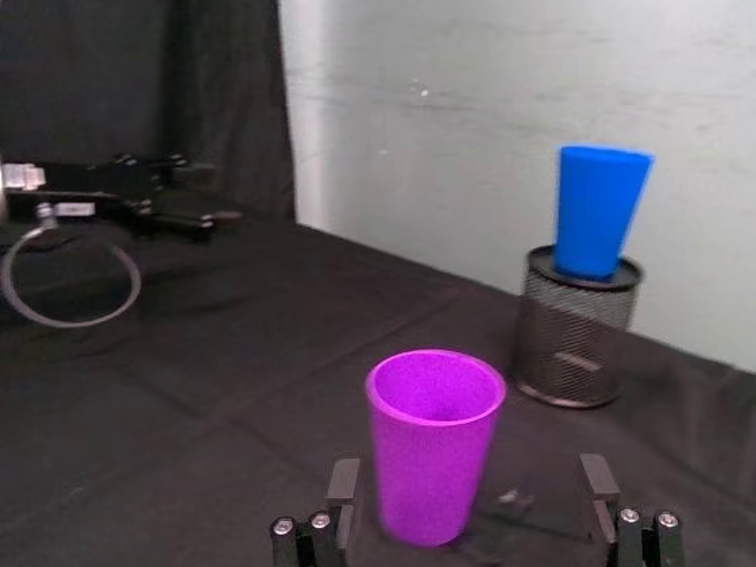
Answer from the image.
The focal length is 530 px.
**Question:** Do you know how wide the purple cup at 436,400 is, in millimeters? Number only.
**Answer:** 53

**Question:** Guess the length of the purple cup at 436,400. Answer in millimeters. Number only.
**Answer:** 94

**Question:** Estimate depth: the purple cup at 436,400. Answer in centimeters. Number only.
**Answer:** 27.9

